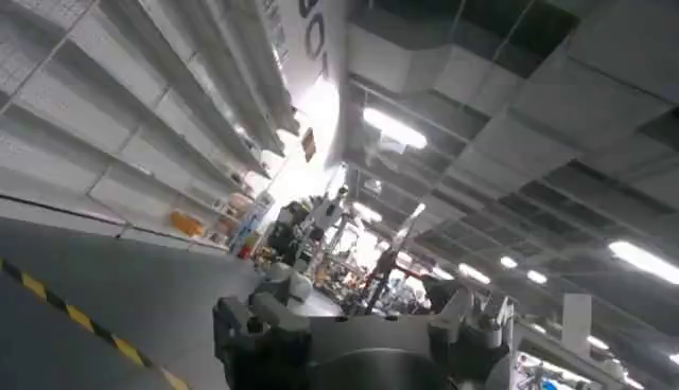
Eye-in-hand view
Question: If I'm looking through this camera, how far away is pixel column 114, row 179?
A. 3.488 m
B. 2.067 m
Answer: B

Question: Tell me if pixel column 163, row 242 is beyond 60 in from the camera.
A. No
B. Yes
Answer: B

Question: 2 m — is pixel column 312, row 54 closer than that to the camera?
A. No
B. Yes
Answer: A

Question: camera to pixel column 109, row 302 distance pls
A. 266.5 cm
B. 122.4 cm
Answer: B

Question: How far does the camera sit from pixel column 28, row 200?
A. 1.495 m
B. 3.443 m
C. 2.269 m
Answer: A

